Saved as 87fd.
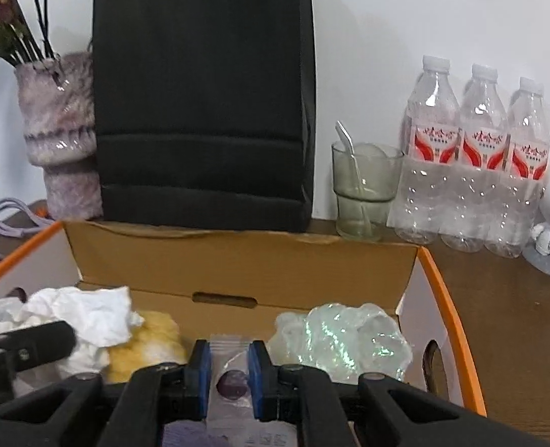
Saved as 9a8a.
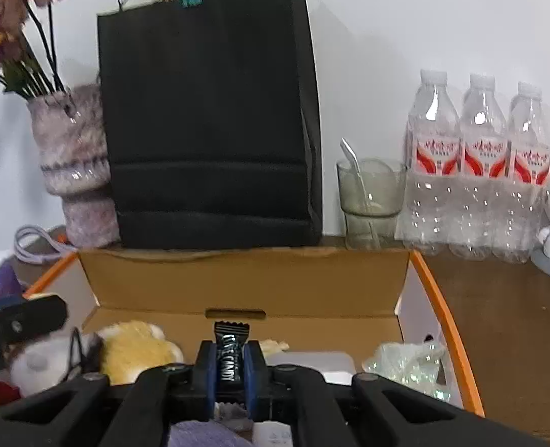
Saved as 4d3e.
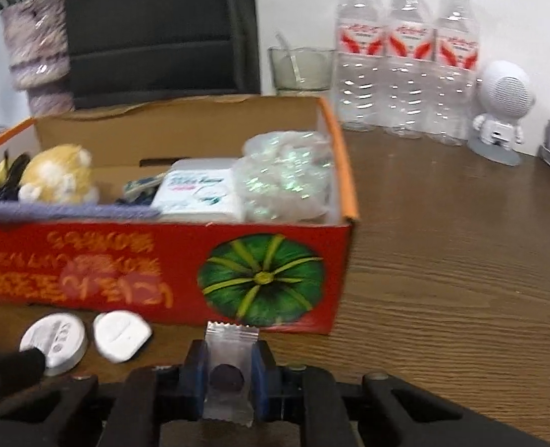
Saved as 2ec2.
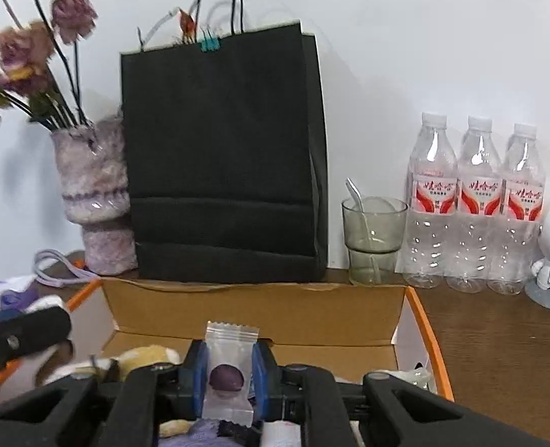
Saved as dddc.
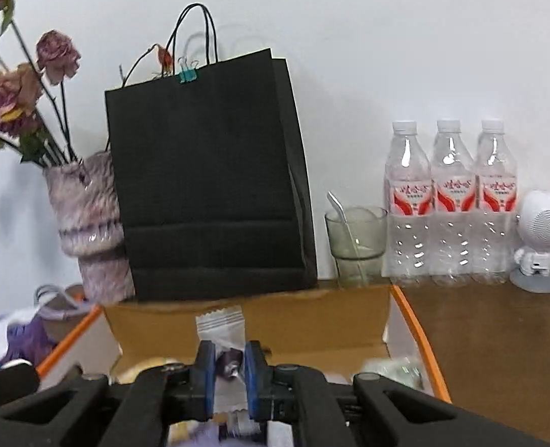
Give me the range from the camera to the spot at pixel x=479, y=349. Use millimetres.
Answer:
348 millimetres
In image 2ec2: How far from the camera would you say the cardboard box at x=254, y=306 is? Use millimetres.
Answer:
358 millimetres
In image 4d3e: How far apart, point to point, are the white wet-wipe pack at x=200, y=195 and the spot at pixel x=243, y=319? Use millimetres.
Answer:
87 millimetres
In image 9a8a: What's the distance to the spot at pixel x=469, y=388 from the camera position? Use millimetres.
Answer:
167 millimetres
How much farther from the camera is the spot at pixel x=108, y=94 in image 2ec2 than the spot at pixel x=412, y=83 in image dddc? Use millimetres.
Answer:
91 millimetres
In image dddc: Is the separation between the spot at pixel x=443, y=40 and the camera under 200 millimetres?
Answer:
no
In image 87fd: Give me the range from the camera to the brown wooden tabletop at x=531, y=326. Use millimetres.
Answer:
301 millimetres
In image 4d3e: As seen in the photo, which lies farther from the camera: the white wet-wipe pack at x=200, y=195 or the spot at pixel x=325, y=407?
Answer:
the white wet-wipe pack at x=200, y=195
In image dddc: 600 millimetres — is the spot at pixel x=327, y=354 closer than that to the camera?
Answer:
yes
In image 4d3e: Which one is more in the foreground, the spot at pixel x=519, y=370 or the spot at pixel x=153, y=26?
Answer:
the spot at pixel x=519, y=370
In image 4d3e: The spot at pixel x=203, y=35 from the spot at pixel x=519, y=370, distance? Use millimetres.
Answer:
441 millimetres
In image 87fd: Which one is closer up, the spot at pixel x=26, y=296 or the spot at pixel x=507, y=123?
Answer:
the spot at pixel x=26, y=296
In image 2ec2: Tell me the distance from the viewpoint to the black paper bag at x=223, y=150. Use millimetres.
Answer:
436 millimetres
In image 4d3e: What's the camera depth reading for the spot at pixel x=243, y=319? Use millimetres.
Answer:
188 millimetres
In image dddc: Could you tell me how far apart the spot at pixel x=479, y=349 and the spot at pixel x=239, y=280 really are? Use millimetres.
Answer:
311 millimetres
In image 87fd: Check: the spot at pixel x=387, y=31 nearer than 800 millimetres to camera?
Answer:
yes
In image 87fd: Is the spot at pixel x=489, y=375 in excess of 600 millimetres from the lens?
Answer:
no
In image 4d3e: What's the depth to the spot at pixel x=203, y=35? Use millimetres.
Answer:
402 millimetres
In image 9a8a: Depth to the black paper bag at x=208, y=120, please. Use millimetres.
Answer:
397 millimetres
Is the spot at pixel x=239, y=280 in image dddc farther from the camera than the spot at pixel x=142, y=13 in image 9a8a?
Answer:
yes
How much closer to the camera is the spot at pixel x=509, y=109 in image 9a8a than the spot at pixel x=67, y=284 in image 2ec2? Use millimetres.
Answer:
123 millimetres
